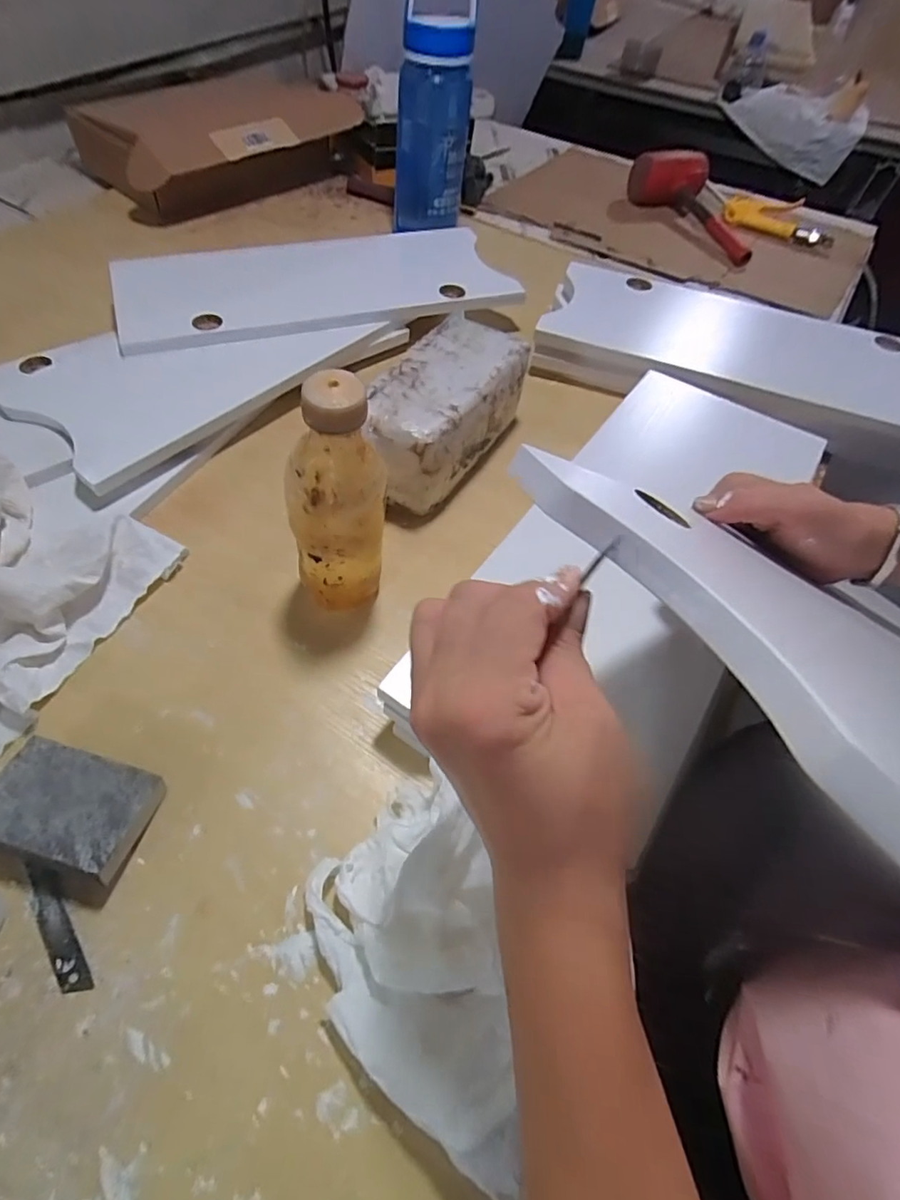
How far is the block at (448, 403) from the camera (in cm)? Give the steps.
Endpoints: (527, 342), (387, 502)
True size ~ 21.8 cm
Apparent size = sqrt((527 - 387)**2 + (502 - 342)**2) = 213 px
Focal length ~ 550 px
Distance from the camera = focal length * true size / apparent size = 550 * 21.8 / 213 = 56.3 cm
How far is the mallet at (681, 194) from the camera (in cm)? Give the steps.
Endpoints: (628, 176), (752, 251)
True size ~ 26.6 cm
Apparent size = sqrt((752 - 628)**2 + (251 - 176)**2) = 145 px
Distance from the camera = focal length * true size / apparent size = 550 * 26.6 / 145 = 100.9 cm
